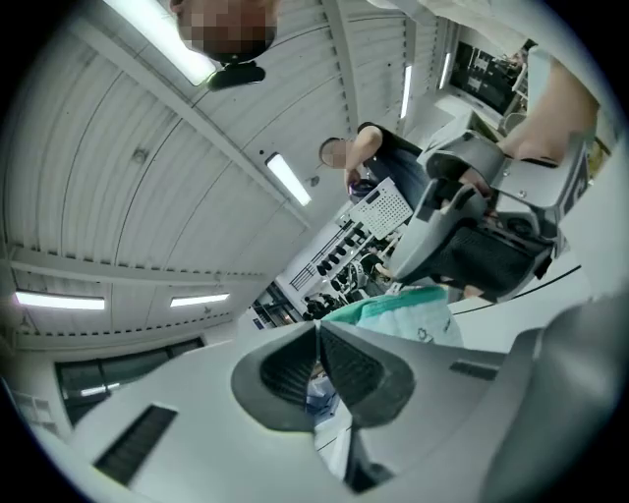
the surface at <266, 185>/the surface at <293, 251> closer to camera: the surface at <266, 185>
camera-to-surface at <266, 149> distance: 1.64 m
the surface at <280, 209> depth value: 2.72 m
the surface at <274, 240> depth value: 3.31 m
